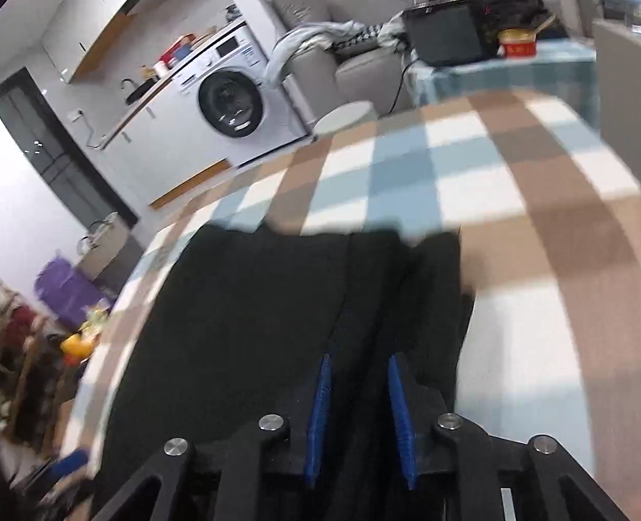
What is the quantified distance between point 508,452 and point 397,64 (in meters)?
1.832

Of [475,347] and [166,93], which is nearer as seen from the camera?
[475,347]

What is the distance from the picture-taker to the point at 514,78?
71.9 cm

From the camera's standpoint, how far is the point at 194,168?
2764mm

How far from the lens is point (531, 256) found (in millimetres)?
187

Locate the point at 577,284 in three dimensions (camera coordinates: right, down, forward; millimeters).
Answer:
(166, 12, 154)

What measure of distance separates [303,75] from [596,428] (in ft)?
6.454

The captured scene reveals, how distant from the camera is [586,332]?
5.21 inches

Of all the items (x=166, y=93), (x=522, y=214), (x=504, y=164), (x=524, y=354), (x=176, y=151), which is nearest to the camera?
(x=524, y=354)

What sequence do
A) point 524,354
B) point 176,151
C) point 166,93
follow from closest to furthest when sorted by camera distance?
1. point 524,354
2. point 166,93
3. point 176,151

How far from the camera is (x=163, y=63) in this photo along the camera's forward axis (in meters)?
2.076

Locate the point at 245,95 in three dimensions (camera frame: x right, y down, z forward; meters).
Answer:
(-0.575, -1.205, 2.038)

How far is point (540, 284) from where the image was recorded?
170 millimetres

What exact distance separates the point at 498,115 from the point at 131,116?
3282 millimetres

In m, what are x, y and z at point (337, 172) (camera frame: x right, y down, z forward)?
(0.021, -0.117, 0.407)

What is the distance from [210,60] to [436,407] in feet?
8.151

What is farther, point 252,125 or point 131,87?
point 131,87

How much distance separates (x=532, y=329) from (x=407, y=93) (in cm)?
173.8

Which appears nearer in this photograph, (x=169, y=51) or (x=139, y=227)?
(x=169, y=51)

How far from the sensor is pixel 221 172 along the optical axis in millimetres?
2711

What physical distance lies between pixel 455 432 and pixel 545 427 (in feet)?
0.347

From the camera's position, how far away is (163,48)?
2445mm

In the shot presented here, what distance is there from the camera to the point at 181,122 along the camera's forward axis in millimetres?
2399
